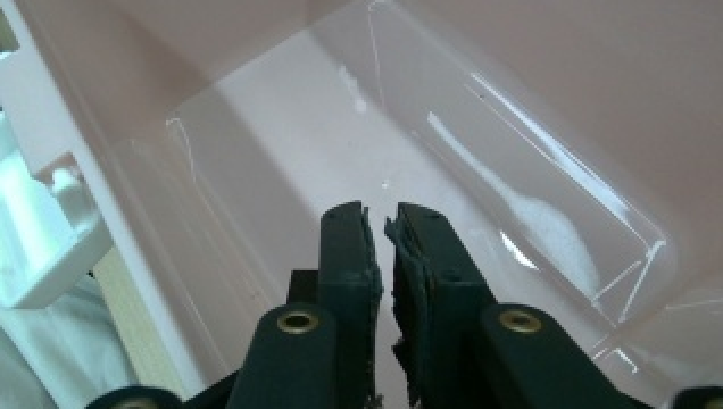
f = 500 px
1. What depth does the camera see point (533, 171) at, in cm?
It's 22 cm away.
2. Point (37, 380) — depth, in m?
The depth is 0.21 m.
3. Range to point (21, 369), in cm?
Looks like 21 cm.
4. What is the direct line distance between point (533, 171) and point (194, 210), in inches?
I'd say 6 in.
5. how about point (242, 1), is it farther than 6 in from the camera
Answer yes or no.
Yes
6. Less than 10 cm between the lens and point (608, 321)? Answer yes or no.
No
